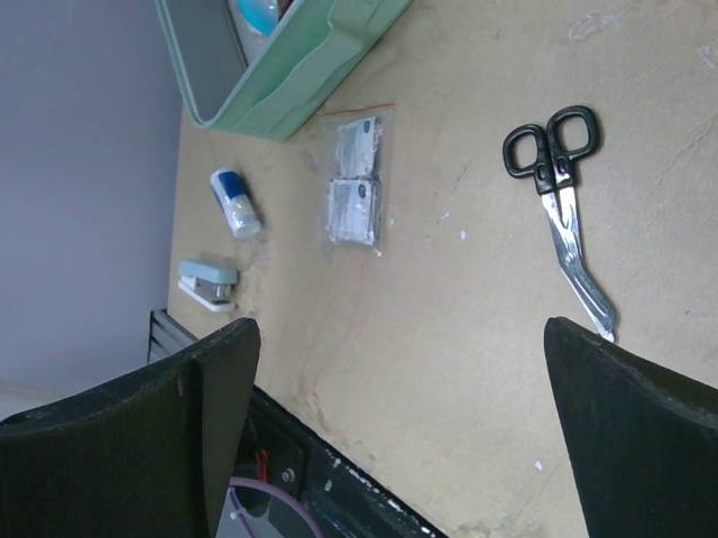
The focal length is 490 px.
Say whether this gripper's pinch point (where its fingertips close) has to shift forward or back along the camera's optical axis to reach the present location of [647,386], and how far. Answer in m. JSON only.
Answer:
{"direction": "back", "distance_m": 0.064}

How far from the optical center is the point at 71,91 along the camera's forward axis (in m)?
0.615

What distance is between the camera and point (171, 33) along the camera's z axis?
49.2 centimetres

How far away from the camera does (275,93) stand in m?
0.407

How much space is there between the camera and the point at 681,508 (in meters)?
0.071

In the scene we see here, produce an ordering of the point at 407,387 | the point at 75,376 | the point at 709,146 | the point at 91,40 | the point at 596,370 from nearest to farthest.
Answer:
the point at 596,370 < the point at 709,146 < the point at 407,387 < the point at 91,40 < the point at 75,376

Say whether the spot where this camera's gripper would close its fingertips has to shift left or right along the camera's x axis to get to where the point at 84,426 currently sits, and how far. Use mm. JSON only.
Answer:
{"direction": "left", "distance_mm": 52}

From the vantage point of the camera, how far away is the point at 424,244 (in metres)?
0.374

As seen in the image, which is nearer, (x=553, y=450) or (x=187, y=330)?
(x=553, y=450)

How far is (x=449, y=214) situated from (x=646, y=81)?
0.151m

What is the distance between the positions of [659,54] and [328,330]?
0.337 metres

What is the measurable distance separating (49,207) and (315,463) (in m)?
0.455

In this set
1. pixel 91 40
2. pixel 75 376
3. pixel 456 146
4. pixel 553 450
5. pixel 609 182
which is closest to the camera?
pixel 609 182

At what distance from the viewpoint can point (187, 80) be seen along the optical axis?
473 mm

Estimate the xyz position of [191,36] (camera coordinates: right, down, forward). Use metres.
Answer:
(-0.165, -0.230, 0.501)

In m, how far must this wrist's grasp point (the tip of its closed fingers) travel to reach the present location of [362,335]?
0.284

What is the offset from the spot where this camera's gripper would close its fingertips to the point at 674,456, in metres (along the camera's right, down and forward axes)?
(0.038, 0.013, -0.076)

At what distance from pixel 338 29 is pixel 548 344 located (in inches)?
11.92

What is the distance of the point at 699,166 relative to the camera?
0.774 feet

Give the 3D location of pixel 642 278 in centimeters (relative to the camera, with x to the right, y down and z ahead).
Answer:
(15.9, 0.5, 25.9)

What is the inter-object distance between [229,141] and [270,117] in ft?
0.505

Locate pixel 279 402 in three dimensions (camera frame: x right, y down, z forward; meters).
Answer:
(-0.084, 0.145, 0.532)

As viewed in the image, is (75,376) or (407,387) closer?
(407,387)

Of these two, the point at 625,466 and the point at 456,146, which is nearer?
the point at 625,466

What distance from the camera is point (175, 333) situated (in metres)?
0.708

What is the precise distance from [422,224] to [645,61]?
0.595ft

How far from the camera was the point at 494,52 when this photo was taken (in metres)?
0.322
